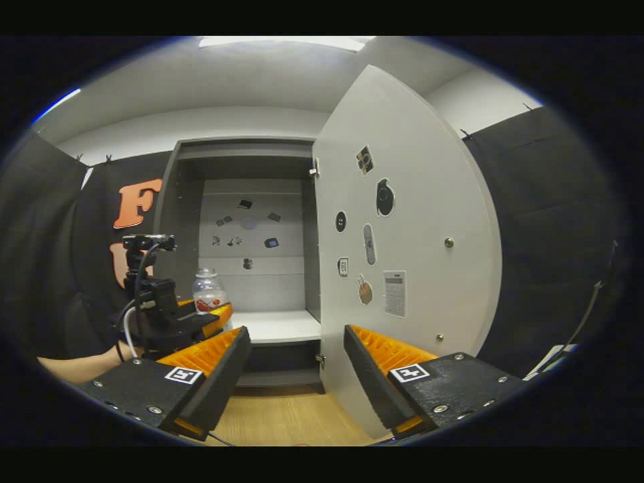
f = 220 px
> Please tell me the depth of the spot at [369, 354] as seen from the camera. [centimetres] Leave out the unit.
10.5
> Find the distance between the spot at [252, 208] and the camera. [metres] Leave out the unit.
0.749
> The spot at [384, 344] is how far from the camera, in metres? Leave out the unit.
0.117
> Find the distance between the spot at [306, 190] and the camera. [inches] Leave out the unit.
28.0
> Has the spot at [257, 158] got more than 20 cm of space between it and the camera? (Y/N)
Y
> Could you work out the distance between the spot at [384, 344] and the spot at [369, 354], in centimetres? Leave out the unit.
1.7
